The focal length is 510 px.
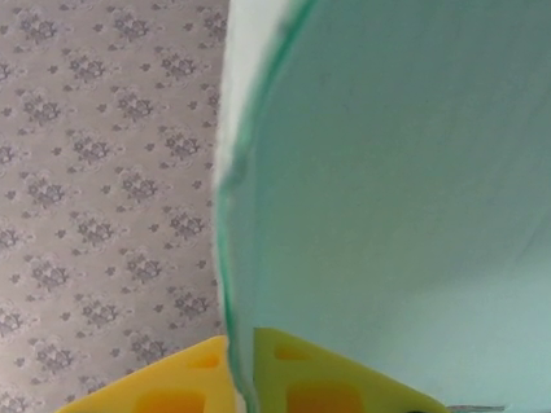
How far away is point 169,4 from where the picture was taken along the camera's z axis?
0.71m

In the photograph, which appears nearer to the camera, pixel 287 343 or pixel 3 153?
pixel 287 343

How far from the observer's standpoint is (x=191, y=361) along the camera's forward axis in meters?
0.08

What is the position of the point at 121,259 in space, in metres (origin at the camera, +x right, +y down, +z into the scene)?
(-0.218, 0.075, 0.707)

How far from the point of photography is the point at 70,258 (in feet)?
2.27

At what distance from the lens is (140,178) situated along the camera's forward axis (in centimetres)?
70.9

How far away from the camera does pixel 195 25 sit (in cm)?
71.8

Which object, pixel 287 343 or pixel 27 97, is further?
pixel 27 97

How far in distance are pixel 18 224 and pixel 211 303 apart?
0.954 ft

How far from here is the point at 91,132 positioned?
0.69 metres

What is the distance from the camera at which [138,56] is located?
2.302 ft

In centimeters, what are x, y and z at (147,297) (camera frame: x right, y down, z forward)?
(-18.2, 12.8, 71.7)

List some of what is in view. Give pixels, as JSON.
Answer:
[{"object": "pale cyan panel", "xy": [445, 153]}]

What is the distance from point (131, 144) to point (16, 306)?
27.2 cm

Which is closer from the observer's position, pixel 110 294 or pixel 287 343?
pixel 287 343

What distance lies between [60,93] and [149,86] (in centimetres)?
12.5

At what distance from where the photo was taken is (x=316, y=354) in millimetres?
84

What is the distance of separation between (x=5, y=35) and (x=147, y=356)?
0.49 meters
